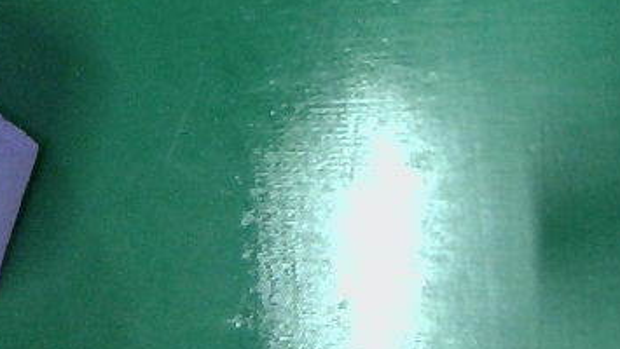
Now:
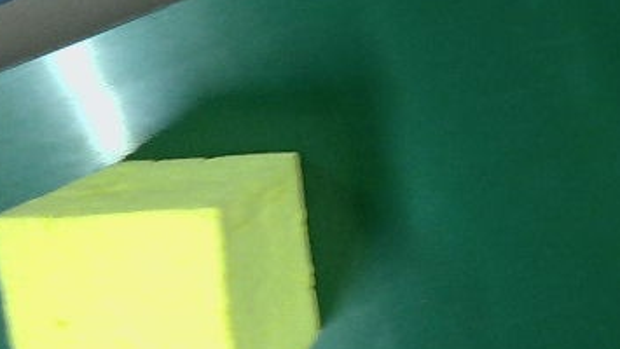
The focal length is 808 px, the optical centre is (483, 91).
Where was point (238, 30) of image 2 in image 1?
out of view
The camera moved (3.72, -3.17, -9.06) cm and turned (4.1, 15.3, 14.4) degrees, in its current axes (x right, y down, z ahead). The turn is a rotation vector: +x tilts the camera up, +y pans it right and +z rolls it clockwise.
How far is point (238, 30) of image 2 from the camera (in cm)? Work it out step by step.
Match in image 1: out of view, so can't triangulate
Depth: about 24.6 cm
